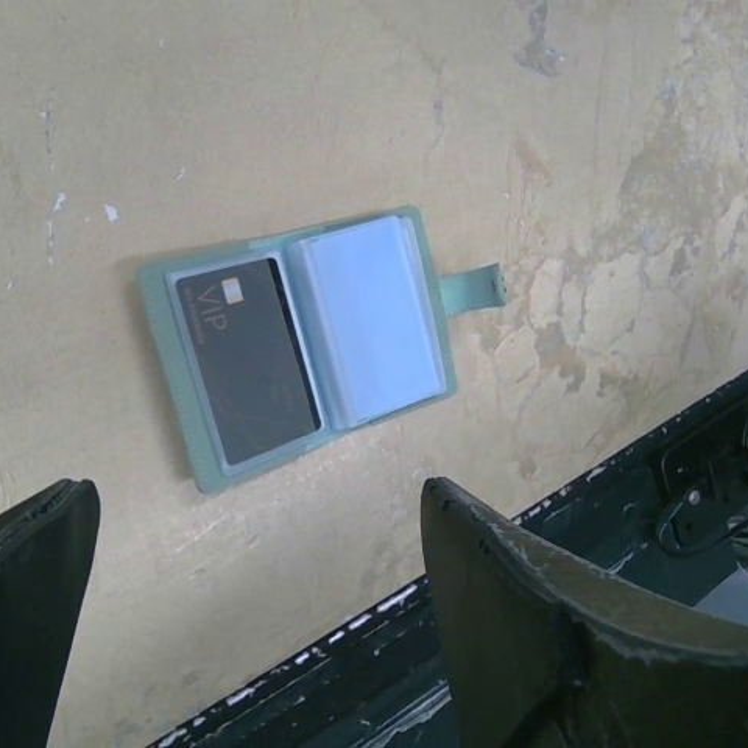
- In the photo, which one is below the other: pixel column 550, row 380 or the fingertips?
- the fingertips
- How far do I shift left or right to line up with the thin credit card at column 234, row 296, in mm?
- 18 mm left
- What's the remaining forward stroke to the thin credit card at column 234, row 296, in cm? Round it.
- 15 cm
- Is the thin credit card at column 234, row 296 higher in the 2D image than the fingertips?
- yes
